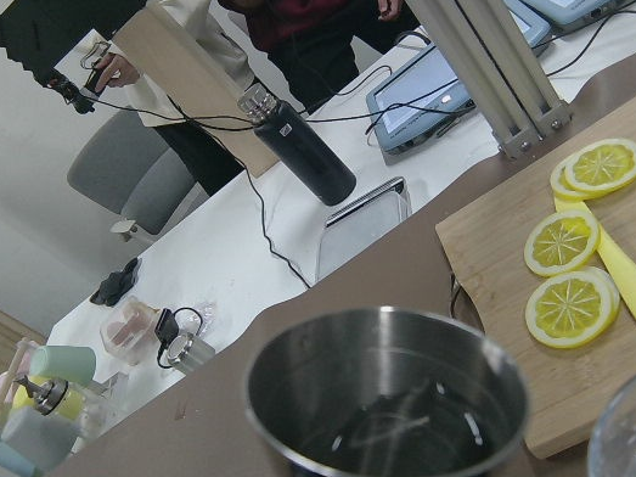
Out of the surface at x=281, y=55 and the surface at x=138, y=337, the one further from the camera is the surface at x=281, y=55.
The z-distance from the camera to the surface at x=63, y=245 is 2687 mm.
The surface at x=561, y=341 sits 370 mm from the camera.
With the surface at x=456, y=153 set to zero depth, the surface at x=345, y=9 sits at 673 mm.
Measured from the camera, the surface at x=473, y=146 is 786 mm away.
